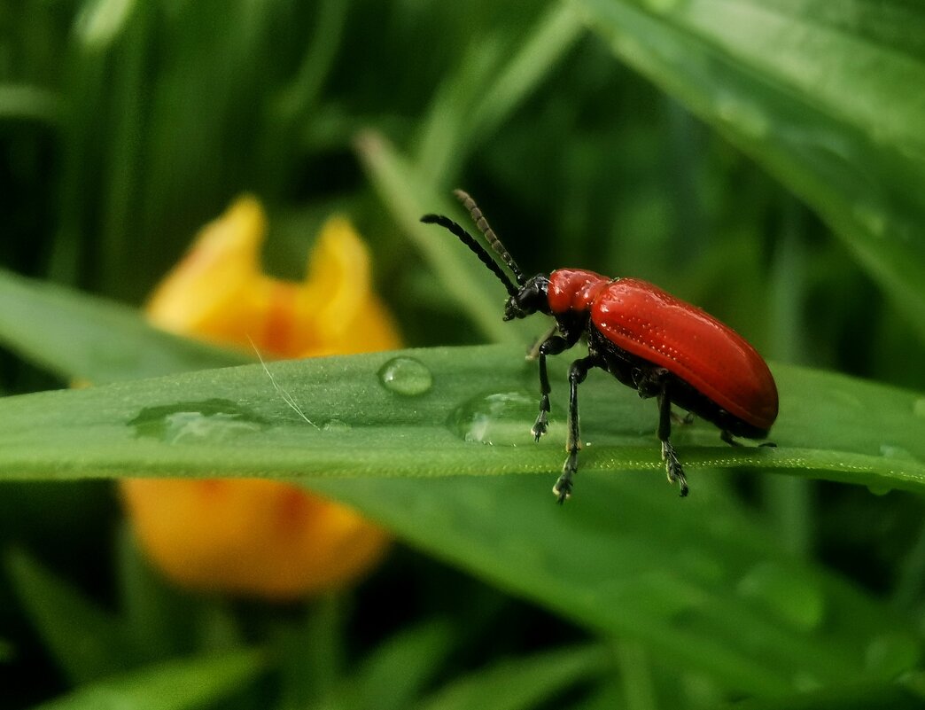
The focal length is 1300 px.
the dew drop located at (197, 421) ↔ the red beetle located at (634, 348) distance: 1.4 centimeters
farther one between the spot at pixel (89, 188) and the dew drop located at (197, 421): The spot at pixel (89, 188)
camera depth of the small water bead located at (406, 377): 2.9 centimeters
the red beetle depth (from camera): 3.6 centimeters
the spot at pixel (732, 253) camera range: 5.3 centimeters
